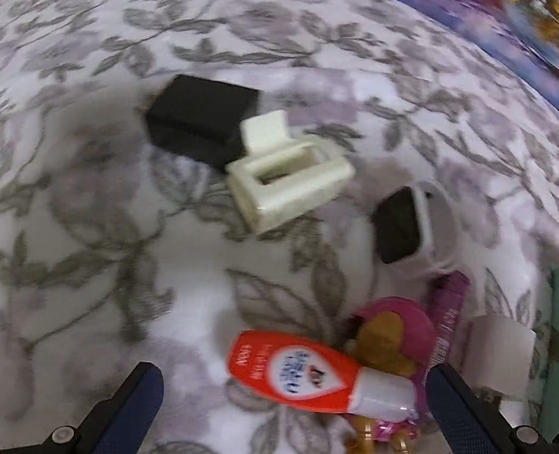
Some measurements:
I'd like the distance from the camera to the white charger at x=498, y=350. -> 13.4 centimeters.
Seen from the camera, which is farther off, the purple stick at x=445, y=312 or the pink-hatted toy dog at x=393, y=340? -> The purple stick.
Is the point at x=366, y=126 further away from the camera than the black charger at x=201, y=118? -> Yep.
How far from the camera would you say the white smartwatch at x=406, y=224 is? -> 15.3 centimeters.
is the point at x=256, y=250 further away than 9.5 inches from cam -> Nope.
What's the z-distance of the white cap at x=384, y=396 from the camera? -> 10.3 centimeters.
